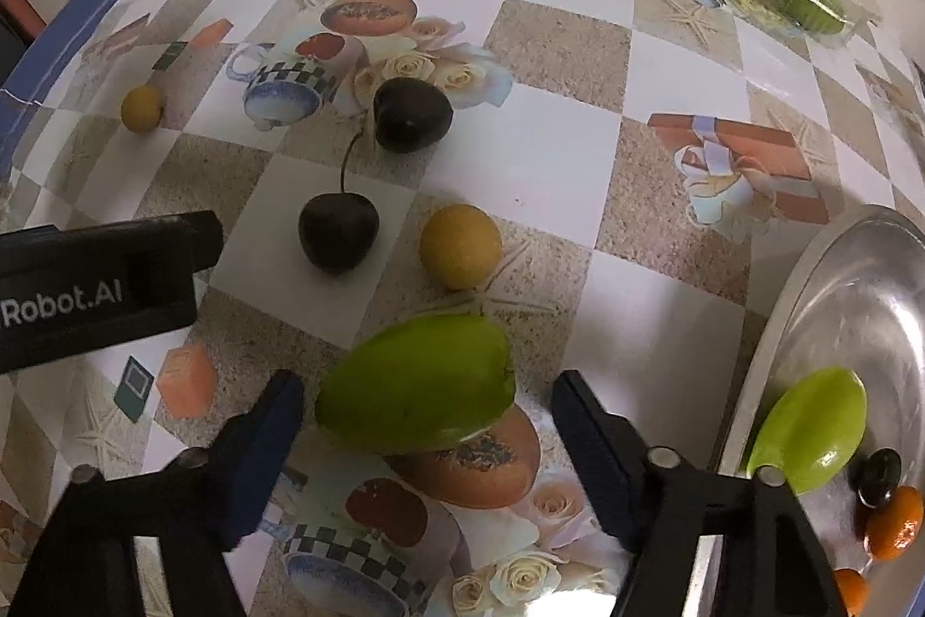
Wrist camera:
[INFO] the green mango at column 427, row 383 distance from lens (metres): 0.097
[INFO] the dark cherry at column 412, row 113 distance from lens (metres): 0.132
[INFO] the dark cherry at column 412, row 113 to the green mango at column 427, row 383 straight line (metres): 0.089
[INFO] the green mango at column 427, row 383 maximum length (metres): 0.051
